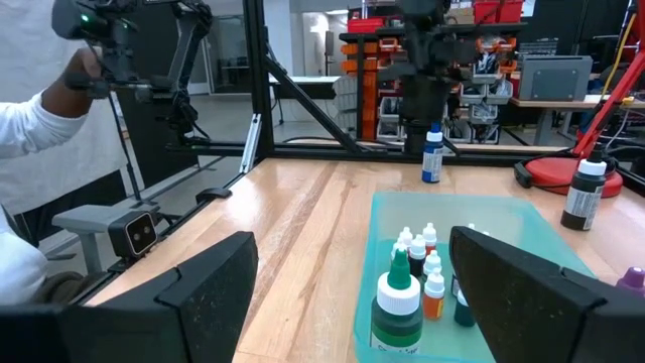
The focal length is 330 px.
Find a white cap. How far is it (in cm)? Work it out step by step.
Pixel: (399, 301)
Edge pixels: (377, 293), (419, 293)
Size in the image = 419 − 377 = 42 px
Real size ≈ 2.7 cm
Depth = focal length × real size ÷ size in the image = 330 × 2.7 ÷ 42 = 21.2 cm
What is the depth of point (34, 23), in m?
1.761
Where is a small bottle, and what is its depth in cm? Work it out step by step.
Pixel: (435, 285)
Edge pixels: (433, 270), (433, 319)
Size in the image = 319 − 270 = 49 px
Real size ≈ 4.4 cm
Depth = focal length × real size ÷ size in the image = 330 × 4.4 ÷ 49 = 29.6 cm
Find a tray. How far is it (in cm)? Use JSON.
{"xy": [505, 216], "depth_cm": 38.8}
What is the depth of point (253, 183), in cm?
64.9
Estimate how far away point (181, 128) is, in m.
0.793
